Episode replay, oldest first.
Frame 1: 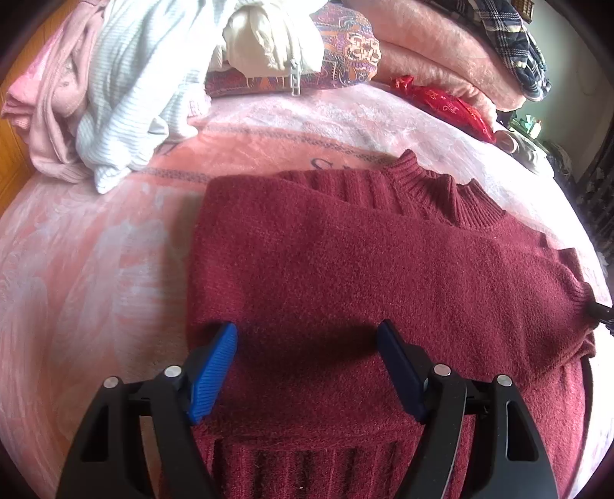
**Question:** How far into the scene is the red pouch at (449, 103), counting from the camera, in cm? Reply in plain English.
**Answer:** 39.4 centimeters.

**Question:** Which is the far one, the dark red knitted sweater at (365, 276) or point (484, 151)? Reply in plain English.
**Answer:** Farther: point (484, 151)

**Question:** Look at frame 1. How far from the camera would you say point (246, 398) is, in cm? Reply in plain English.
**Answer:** It's about 9.5 centimeters away.

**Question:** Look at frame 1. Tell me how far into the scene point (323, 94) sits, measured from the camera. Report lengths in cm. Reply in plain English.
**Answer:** 36.9 centimeters or so.

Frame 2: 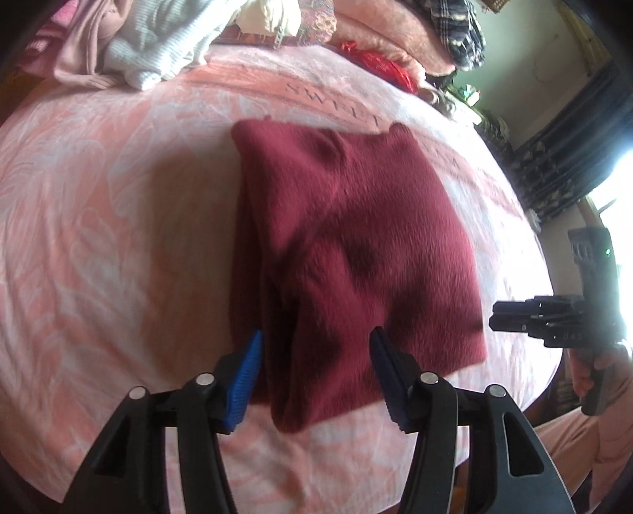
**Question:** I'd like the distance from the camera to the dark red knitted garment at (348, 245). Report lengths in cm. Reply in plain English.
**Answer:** Around 15.9 centimeters.

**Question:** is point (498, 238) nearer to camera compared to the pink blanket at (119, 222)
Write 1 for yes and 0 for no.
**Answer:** 0

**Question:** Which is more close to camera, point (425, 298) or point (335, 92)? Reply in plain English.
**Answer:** The closer one is point (425, 298).

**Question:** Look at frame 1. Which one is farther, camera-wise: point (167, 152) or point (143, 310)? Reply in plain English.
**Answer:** Point (167, 152), it's more distant.

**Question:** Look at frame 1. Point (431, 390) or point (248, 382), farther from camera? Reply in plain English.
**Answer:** Farther: point (248, 382)

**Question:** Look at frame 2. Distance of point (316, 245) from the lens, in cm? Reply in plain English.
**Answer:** About 15.0 centimeters.

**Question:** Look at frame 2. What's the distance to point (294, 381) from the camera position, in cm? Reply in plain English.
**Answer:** Somewhere near 12.6 centimeters.

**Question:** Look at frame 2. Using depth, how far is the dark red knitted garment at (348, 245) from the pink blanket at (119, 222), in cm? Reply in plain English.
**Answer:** It comes to 19.2 centimeters.

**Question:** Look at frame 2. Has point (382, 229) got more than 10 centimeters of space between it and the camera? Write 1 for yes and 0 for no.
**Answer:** 1

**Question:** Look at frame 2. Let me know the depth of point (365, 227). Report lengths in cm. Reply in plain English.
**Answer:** 16.8 centimeters from the camera.

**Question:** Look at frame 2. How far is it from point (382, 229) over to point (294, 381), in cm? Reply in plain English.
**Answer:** The distance is about 11.9 centimeters.

